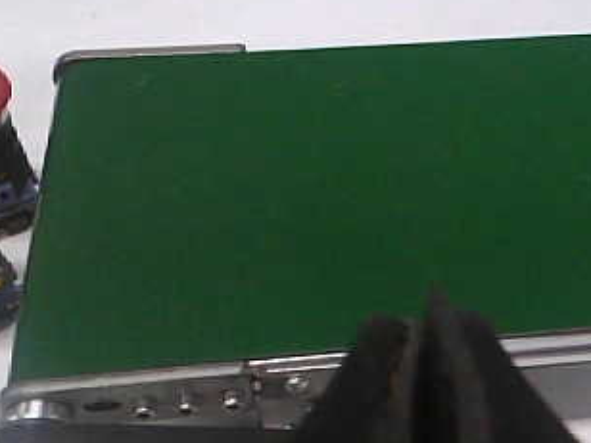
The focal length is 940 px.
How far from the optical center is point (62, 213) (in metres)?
0.365

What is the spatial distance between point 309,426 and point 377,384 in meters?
0.010

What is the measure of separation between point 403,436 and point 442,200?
275mm

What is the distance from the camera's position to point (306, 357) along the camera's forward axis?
0.322 m

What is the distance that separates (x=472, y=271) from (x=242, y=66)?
13.9cm

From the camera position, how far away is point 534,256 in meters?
0.341

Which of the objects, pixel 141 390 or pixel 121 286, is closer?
pixel 141 390

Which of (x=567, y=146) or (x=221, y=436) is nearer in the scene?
(x=221, y=436)

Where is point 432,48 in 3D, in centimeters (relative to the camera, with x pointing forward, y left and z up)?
(40.6, -6.0, 7.6)

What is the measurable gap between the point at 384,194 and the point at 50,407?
137 mm

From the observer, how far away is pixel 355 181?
1.202 feet

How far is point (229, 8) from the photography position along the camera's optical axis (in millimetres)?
530

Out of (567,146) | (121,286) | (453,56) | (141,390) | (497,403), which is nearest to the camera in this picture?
(497,403)

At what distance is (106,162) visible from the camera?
0.379 m

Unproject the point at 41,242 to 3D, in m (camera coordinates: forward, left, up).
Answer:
(0.358, 0.091, -0.007)

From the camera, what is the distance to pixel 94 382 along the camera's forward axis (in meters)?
0.321

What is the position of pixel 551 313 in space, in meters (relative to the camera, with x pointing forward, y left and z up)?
(0.326, -0.090, -0.033)

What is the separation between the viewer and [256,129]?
1.263 feet

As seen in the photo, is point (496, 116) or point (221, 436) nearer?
point (221, 436)

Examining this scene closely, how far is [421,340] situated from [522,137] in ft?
0.893

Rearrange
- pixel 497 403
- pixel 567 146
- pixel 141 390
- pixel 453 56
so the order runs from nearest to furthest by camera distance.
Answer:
pixel 497 403 < pixel 141 390 < pixel 567 146 < pixel 453 56

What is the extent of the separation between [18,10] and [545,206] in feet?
1.066

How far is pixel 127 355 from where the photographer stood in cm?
32.7
